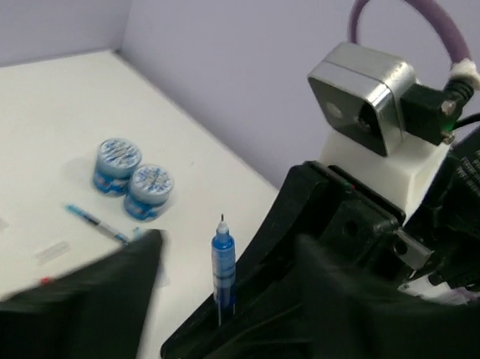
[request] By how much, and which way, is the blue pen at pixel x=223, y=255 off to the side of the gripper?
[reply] 1 mm left
